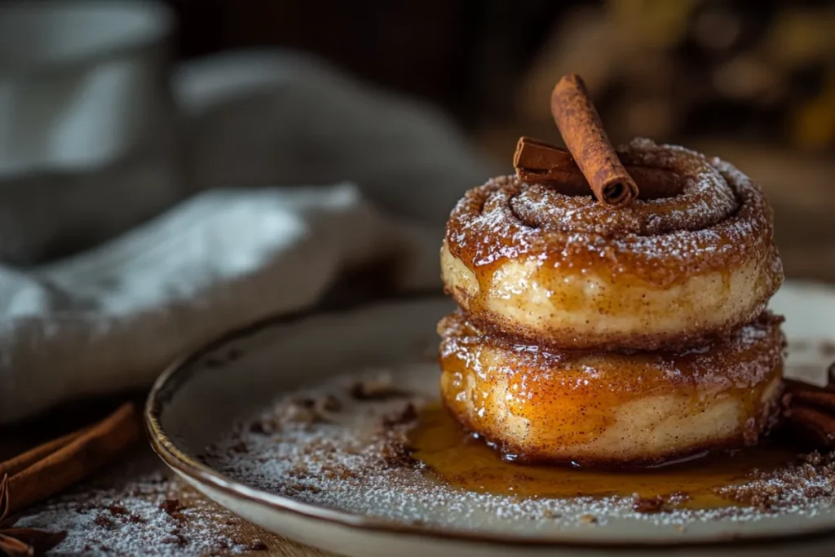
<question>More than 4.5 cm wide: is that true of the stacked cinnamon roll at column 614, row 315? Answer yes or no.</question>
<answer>yes</answer>
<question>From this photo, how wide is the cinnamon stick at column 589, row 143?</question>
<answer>approximately 1.0 cm</answer>
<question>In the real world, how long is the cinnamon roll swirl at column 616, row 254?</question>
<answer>approximately 7.8 cm</answer>
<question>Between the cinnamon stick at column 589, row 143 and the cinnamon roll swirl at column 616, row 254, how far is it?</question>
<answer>approximately 3.9 cm</answer>
